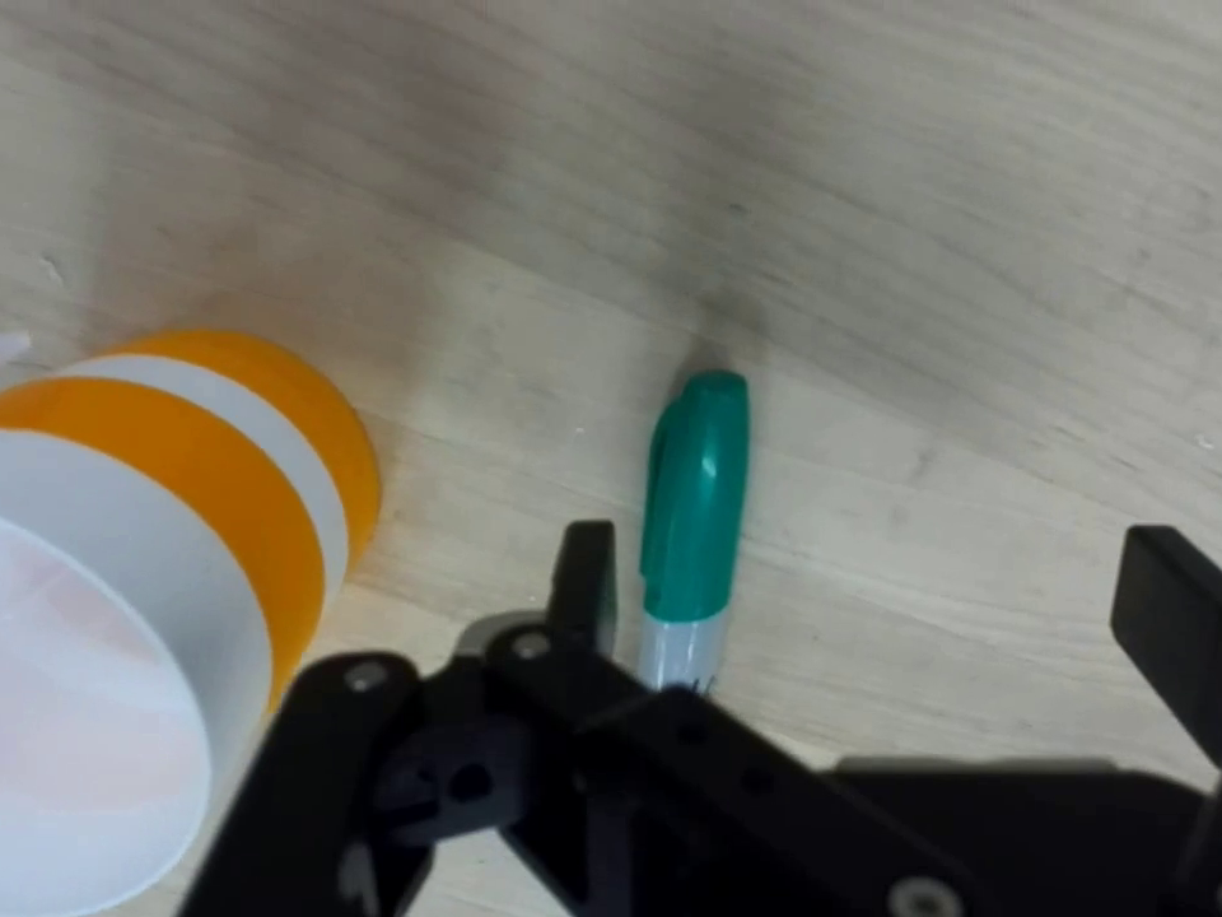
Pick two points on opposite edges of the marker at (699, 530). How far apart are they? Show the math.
Physical size: about 2.0 cm
Opposite edges: (643, 524), (740, 535)
Apparent size = sqrt((740 - 643)^2 + (535 - 524)^2) = 98 px
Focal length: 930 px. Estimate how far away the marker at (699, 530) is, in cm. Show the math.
Depth = focal length * physical size / apparent size = 930 * 2.0 / 98 = 19.0 cm
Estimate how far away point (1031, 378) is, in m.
0.192
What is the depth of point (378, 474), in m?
0.203
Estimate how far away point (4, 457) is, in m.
0.125
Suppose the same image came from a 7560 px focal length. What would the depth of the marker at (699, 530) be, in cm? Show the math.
Depth = focal length * physical size / apparent size = 7560 * 2.0 / 98 = 154.3 cm
